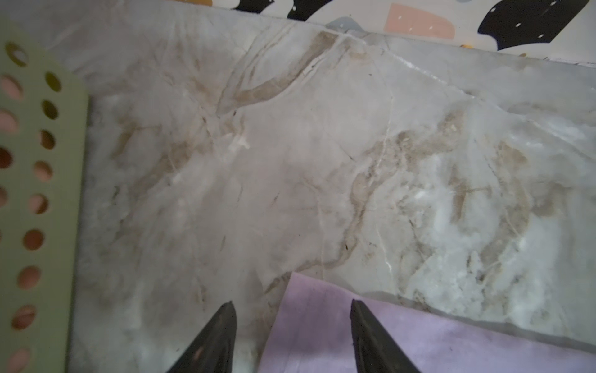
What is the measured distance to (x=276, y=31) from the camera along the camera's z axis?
0.145m

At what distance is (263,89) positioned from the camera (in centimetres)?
13.6

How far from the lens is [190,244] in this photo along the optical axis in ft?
0.380

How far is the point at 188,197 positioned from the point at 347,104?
11.2 centimetres

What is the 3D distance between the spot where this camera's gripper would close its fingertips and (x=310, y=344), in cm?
2.6

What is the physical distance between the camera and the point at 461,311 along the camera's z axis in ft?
0.369

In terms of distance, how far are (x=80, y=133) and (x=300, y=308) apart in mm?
153

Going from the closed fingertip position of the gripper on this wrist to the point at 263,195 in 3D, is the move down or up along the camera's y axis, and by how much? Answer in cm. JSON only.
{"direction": "up", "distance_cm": 5.1}

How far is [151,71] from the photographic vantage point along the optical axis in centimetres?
13.6

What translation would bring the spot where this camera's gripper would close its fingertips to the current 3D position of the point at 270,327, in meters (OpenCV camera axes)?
(-0.012, 0.013, 0.014)

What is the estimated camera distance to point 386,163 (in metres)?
0.128

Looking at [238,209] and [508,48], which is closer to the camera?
[238,209]

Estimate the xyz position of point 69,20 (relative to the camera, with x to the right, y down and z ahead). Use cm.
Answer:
(-15.3, -11.2, 14.3)

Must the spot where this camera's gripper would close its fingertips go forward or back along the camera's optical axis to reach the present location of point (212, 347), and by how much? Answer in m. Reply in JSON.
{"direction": "back", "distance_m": 0.024}

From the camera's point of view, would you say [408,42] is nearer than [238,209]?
No

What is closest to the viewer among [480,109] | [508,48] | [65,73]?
[65,73]

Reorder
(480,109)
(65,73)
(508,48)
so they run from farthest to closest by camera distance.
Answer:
(508,48) → (480,109) → (65,73)

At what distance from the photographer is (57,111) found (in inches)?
4.19

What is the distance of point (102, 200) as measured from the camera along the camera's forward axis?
0.119 meters

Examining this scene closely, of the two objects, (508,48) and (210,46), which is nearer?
(210,46)

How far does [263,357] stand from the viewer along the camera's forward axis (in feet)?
0.347

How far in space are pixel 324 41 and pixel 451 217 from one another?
13.4 centimetres

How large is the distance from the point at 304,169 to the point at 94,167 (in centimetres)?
12.4

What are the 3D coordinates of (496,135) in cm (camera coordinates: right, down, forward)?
(12.9, -3.7, 13.4)

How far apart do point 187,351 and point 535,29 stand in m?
0.279

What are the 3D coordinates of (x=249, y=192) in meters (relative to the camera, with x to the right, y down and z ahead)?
(-0.026, -0.002, 0.122)
